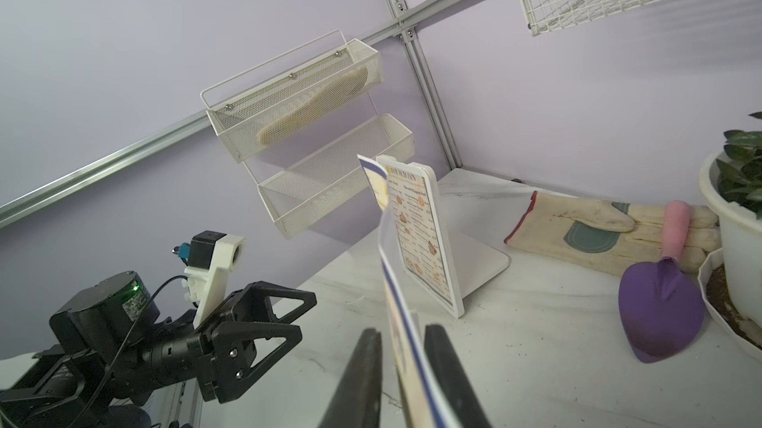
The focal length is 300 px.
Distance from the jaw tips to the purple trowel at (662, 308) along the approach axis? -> 16.4 centimetres
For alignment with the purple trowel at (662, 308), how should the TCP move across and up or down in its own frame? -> right by 27.5 centimetres / down by 17.6 centimetres
